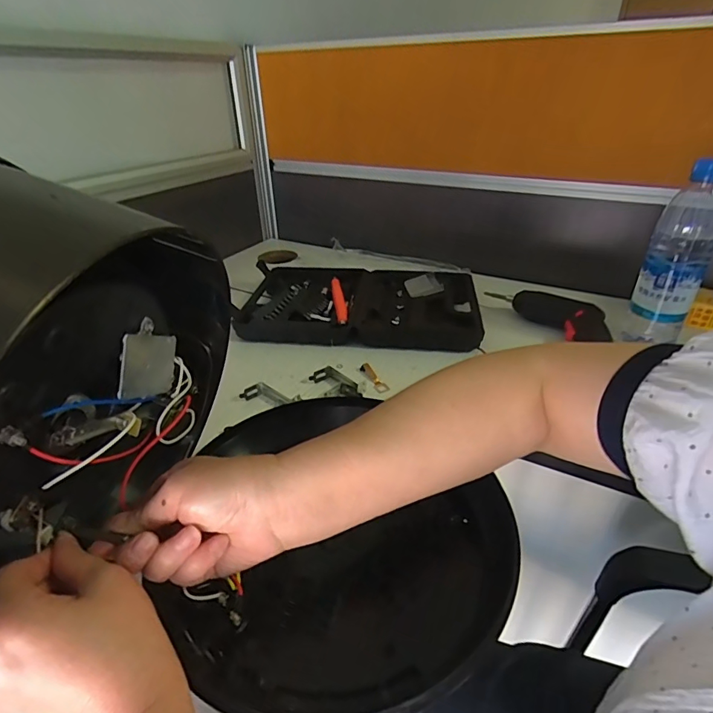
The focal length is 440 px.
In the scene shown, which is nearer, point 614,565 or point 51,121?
point 614,565

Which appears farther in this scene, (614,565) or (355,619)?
(614,565)

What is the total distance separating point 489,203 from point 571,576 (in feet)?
2.02

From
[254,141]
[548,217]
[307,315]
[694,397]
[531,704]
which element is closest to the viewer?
[694,397]

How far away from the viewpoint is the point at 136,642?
20.9 centimetres

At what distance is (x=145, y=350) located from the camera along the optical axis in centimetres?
31.8

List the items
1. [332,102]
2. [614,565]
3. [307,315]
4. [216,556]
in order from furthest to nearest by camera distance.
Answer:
[332,102] → [307,315] → [614,565] → [216,556]

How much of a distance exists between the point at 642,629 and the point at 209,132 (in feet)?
3.72

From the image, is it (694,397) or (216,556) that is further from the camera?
(216,556)

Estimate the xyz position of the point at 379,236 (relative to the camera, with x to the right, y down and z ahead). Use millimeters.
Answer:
(47, -241, 881)

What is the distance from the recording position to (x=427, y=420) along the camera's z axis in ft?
0.94

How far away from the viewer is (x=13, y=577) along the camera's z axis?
215 millimetres

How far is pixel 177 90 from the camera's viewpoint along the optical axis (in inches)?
32.12

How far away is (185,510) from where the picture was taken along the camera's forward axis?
0.24 m

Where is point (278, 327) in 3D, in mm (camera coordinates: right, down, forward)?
(-107, -40, 605)

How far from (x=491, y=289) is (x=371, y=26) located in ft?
1.52

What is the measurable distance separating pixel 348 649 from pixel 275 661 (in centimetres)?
4.5

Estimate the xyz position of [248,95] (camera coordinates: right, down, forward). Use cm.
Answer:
(-21.0, -50.6, 85.2)

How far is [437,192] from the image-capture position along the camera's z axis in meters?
0.76

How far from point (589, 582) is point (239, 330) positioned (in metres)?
0.66

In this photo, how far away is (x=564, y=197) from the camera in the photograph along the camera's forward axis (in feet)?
2.18

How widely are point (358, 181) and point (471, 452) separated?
65.8cm

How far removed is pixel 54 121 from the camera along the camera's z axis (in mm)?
851
